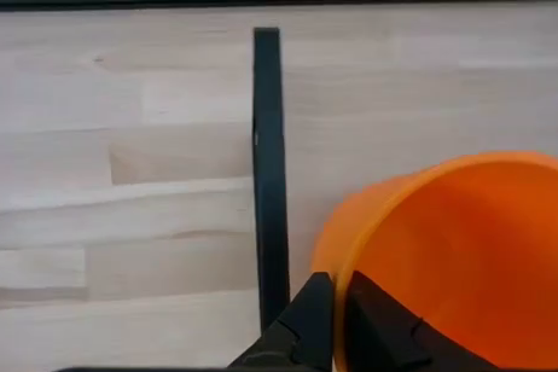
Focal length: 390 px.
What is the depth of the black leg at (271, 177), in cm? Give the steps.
True size ≈ 1.2 cm
Edge pixels: (254, 178), (285, 177)
Size in the image = √((285 - 254)² + (178 - 177)²) = 31 px
Distance from the camera = focal length × true size / size in the image = 390 × 1.2 / 31 = 15.1 cm
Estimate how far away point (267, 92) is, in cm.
15.3
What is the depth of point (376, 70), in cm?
18.8
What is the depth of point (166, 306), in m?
0.319
